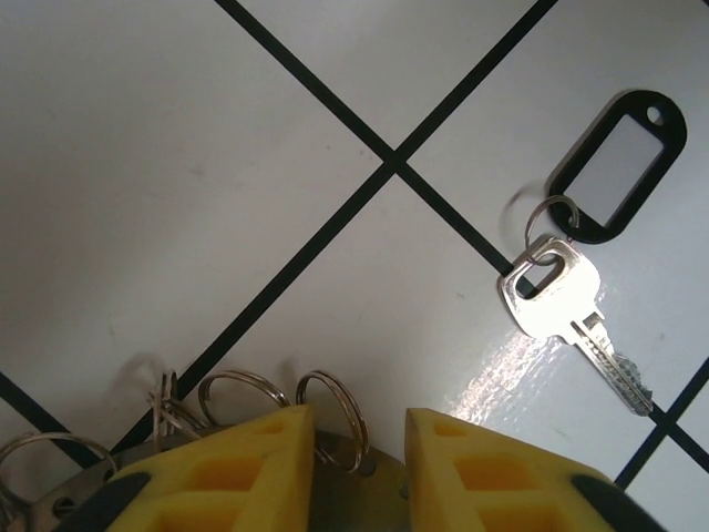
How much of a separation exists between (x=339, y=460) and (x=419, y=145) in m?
0.079

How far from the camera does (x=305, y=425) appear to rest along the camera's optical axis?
0.086 meters

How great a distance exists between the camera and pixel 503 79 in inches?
4.52

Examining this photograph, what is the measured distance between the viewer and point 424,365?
10.8 centimetres

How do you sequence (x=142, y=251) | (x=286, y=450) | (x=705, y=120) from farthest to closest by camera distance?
(x=705, y=120) → (x=142, y=251) → (x=286, y=450)

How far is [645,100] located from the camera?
0.118m

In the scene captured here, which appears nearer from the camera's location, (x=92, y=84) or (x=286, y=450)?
(x=286, y=450)

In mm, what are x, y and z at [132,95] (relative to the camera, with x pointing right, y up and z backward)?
(-52, 41, -103)

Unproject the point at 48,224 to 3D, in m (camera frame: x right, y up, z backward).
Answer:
(-0.070, 0.010, -0.099)

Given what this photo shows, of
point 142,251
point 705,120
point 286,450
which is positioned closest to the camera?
point 286,450

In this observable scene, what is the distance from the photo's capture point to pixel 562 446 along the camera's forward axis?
0.366 ft

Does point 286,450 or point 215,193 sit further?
point 215,193

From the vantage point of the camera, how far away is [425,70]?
4.42 inches

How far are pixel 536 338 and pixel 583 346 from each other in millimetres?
13

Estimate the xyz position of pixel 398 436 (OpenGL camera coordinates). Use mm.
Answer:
(11, -41, -107)

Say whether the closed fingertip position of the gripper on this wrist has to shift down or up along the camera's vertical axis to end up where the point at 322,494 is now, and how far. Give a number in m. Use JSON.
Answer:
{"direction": "down", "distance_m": 0.019}

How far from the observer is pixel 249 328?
10.4 cm

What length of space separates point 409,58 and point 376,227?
45 millimetres

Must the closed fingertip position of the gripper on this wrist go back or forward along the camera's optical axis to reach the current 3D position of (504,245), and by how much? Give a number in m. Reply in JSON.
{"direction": "forward", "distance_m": 0.019}

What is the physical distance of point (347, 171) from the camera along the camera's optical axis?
108 mm

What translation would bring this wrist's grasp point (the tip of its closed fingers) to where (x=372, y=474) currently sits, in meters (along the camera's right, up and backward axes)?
(0.003, -0.015, -0.009)

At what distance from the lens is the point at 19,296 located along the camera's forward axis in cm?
9.8

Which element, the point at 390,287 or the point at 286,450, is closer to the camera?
the point at 286,450

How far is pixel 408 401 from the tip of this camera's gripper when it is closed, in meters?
0.019

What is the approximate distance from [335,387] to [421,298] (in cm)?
3.0

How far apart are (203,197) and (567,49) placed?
0.341 feet
